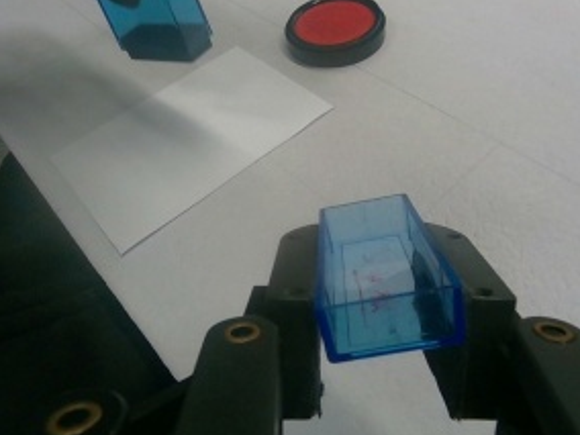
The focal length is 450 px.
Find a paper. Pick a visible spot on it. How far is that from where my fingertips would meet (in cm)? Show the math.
Where the fingertips would meet: pixel (365, 262), depth ≈ 11.2 cm
Paper: pixel (166, 152), depth ≈ 26.7 cm
Ahead = object depth - fingertip depth = 26.7 - 11.2 = 15.5 cm
Right of the fingertips ≈ -10.8 cm
Down from the fingertips ≈ -5.7 cm
Distance = sqrt(ahead^2 + right^2 + down^2) = sqrt(15.5^2 + (-10.8)^2 + (-5.7)^2) = 19.7 cm
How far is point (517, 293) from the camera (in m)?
0.192
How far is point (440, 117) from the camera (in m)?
0.258
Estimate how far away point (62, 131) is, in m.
0.289
